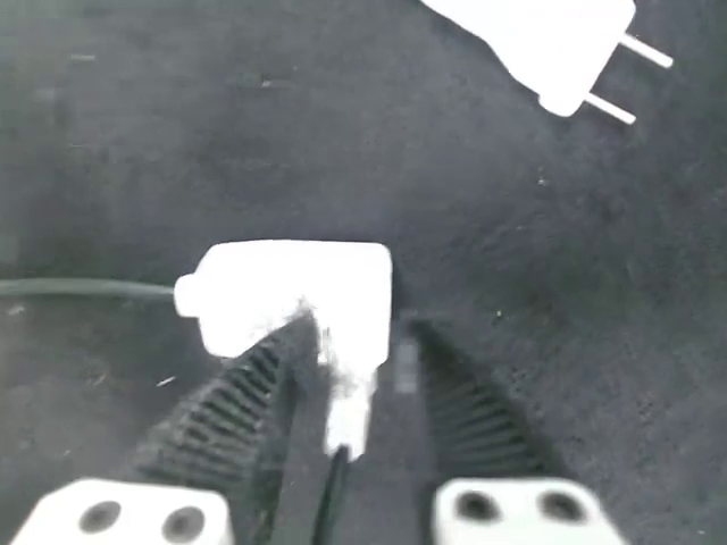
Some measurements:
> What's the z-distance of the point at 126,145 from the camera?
approximately 131 mm
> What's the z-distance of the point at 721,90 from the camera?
approximately 118 mm
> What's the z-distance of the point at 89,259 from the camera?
approximately 146 mm
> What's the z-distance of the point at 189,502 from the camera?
approximately 72 mm
